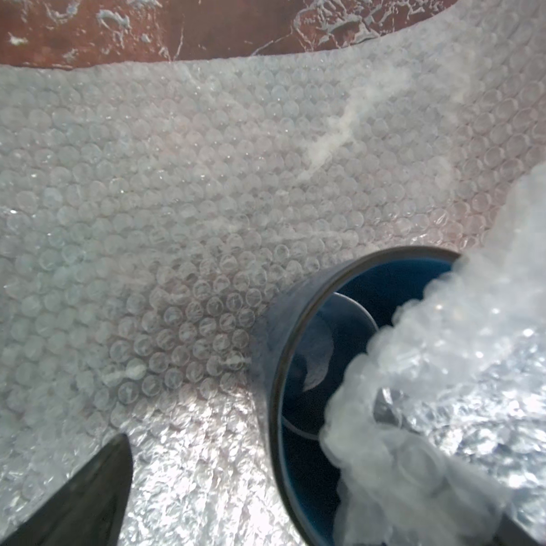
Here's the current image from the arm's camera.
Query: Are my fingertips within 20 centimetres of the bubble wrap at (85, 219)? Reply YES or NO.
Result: YES
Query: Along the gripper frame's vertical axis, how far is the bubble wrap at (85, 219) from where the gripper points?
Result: up by 4.1 centimetres
